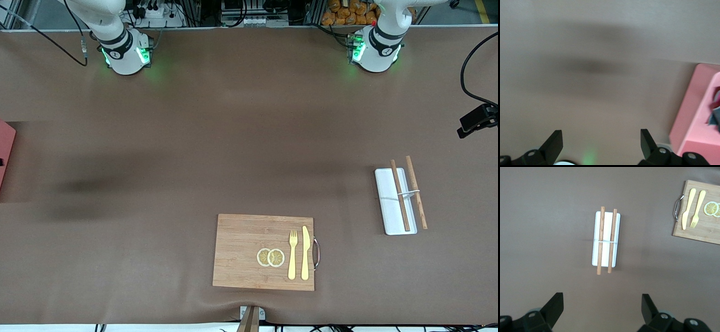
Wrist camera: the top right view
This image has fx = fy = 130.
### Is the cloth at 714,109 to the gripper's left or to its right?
Right, judging by the image.

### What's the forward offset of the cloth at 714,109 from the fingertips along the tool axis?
I'd say 236 mm.

